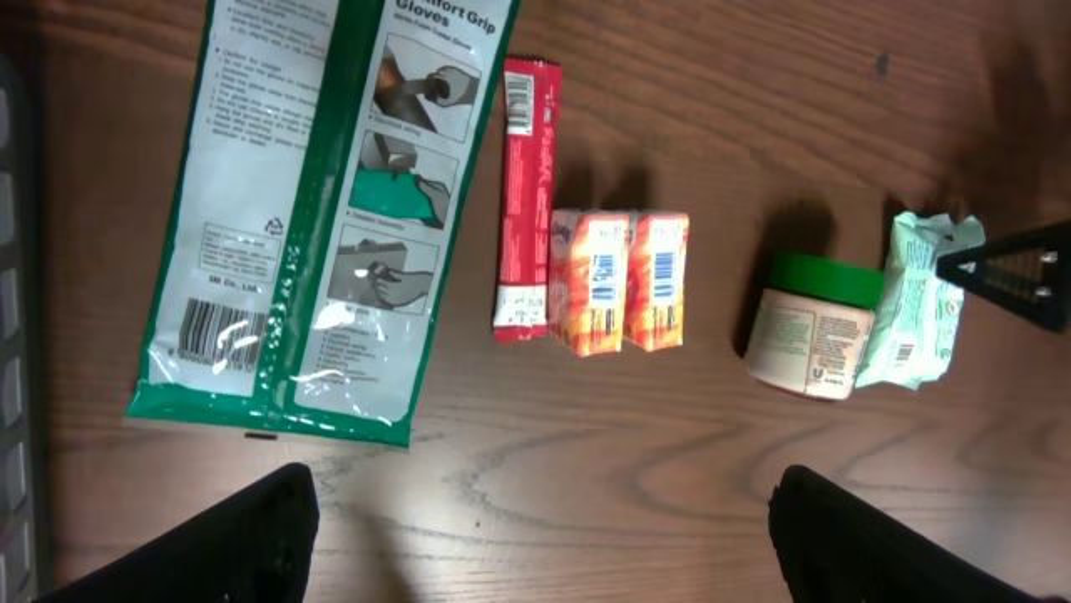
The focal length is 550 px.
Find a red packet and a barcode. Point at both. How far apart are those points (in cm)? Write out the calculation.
Red packet: at (532, 76), depth ≈ 29.4 cm
Barcode: at (221, 334), depth ≈ 26.6 cm
Gap across the image ≈ 20.6 cm
Depth gap = 29.4 - 26.6 = 2.8 cm
Total distance = sqrt(gap across the image^2 + depth gap^2) = sqrt(20.6^2 + 2.8^2) = 20.8 cm
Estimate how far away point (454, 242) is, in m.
0.306
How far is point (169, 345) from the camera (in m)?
0.261
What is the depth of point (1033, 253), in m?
0.347
